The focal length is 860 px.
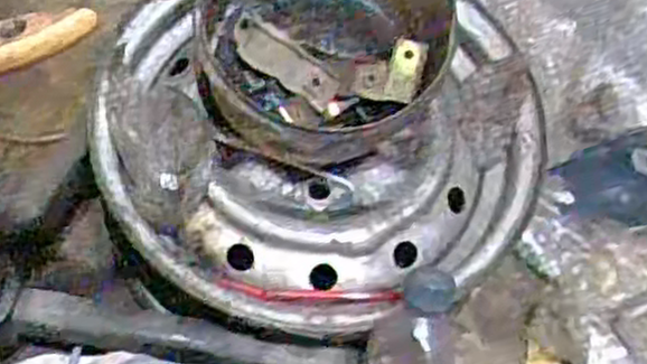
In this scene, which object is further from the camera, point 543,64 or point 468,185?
point 543,64

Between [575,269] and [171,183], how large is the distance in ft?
1.25

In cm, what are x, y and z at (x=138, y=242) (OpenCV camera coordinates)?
(-13.9, 4.5, 63.5)

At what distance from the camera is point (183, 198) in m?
0.65

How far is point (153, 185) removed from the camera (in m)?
0.65

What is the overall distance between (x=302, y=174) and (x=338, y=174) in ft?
0.09

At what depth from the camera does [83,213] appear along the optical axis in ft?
2.23

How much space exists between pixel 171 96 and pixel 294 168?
0.383 feet

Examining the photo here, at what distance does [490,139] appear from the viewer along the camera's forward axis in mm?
724

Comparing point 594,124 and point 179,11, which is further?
point 594,124

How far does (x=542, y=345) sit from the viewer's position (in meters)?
0.76

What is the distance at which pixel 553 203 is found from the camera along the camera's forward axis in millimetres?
824

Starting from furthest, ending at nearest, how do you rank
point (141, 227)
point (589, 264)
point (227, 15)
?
point (589, 264), point (227, 15), point (141, 227)

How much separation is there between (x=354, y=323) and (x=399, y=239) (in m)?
0.09

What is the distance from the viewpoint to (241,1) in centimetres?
70.0

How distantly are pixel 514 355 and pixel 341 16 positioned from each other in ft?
1.01

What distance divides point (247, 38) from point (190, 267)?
0.614 ft

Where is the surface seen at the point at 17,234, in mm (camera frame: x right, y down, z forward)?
(-245, 42, 669)

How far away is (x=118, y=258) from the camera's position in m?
0.68

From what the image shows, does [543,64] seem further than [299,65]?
Yes

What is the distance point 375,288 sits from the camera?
2.173 feet

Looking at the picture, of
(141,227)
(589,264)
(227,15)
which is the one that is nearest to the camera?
(141,227)

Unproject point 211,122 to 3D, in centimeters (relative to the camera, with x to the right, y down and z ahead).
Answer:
(-9.1, -4.8, 69.3)
